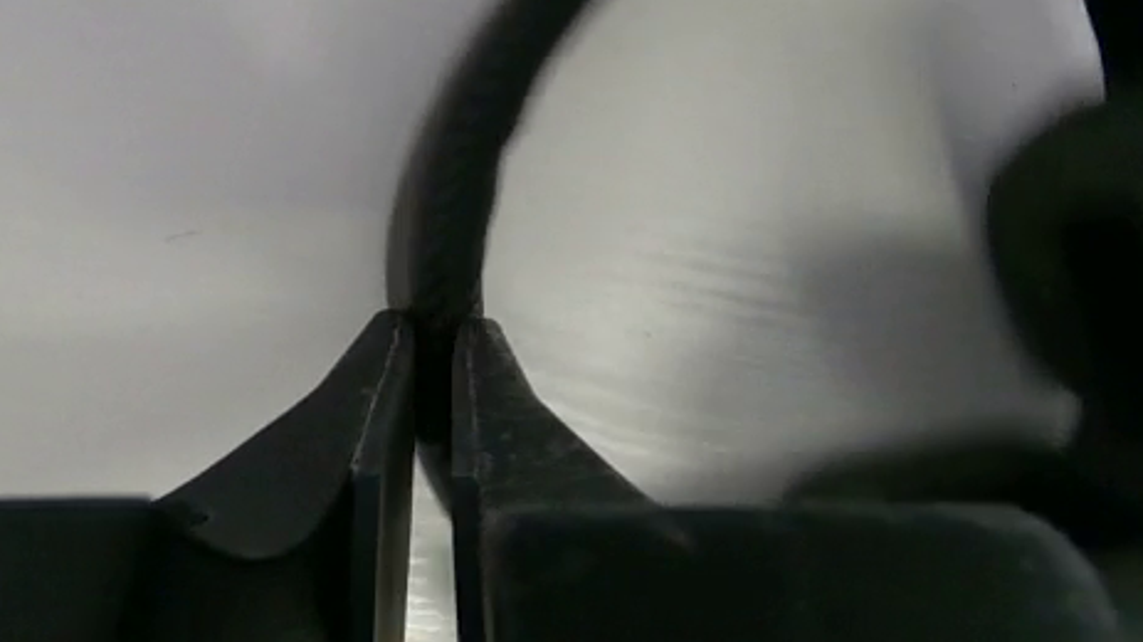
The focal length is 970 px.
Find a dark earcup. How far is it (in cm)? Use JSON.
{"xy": [1122, 216], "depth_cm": 15.5}
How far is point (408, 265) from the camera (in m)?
0.14
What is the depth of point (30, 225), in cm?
15.1
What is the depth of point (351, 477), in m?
0.08
